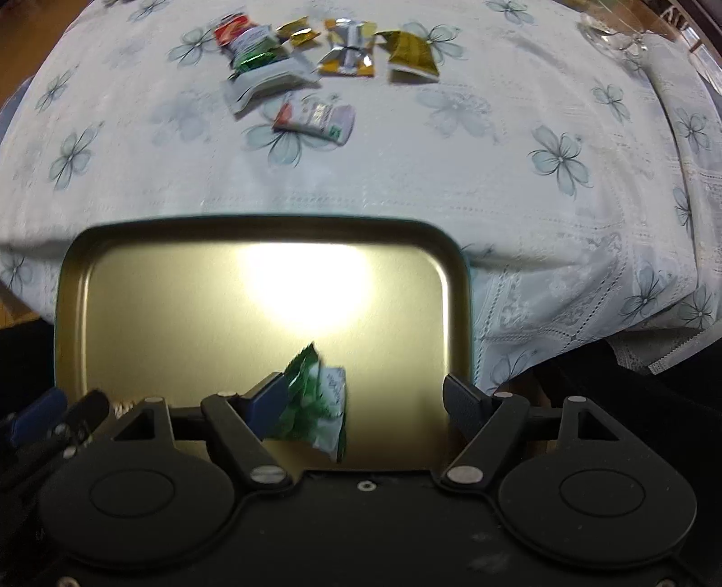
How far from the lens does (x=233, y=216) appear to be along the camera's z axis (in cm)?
20.2

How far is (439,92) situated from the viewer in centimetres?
26.9

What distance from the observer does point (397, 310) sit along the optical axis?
233 mm

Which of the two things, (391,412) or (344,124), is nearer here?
(391,412)

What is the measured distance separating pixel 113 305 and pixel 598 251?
0.42 metres

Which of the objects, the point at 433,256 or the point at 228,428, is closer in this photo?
the point at 228,428

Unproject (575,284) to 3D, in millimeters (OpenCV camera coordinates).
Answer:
(176, -10, 248)

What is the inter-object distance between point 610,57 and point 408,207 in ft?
1.50

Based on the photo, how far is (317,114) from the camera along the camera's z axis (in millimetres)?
240

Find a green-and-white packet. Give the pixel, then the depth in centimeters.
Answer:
[316,402], 19.2 centimeters

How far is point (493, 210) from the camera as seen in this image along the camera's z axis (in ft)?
0.84

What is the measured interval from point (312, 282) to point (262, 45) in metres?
0.23

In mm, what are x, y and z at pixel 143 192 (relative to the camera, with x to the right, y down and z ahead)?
(-196, -90, 235)

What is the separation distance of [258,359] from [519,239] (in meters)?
0.22

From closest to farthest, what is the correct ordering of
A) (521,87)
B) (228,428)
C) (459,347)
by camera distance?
(228,428), (459,347), (521,87)

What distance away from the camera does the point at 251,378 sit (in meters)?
0.22

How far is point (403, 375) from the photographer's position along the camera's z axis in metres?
0.23

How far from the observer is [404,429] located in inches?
8.78
